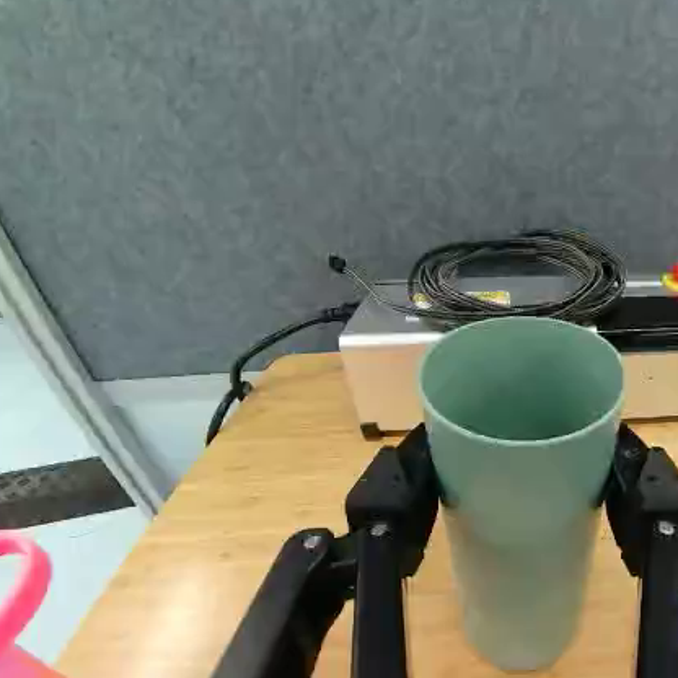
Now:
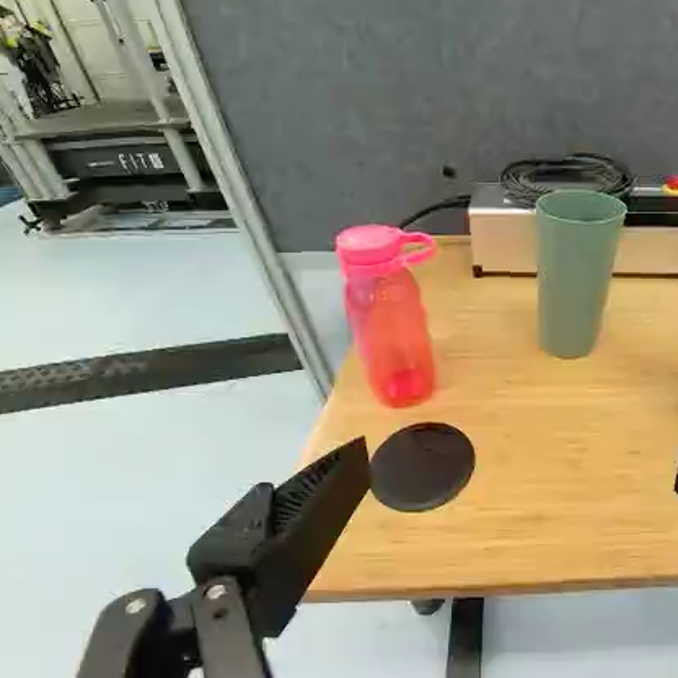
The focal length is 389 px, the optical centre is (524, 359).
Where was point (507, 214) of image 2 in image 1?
[411, 343]
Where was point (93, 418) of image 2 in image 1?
out of view
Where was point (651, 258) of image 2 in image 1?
[660, 395]
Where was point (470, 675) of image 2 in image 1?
out of view
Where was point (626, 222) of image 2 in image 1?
[618, 345]
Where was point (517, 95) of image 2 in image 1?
[437, 153]
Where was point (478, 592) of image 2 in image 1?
out of view
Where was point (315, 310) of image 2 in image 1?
[166, 456]
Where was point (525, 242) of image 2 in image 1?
hidden
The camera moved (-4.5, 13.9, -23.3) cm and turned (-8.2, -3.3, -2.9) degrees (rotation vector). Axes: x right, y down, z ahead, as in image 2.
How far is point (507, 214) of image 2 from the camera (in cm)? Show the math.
In image 1: (411, 343)
Lens distortion: small
With the camera's turn undone = (411, 343) rotated by (8.2, 3.3, 2.9) degrees = (436, 282)
Disparity in x = 436 - 507 = -71 px
Pixels from centre = 436 - 524 = -88 px
Depth = (focal length * move right - pixels from centre * move ahead) / disparity = (389 * (-4.5) - (-88) * (-23.3)) / (-71) = (-1750.5 - 2050.4) / (-71) = -3800.9 / (-71) = 53.5 cm
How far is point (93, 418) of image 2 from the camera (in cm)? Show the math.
In image 1: out of view, so can't triangulate
Estimated depth ≈ 122.7 cm
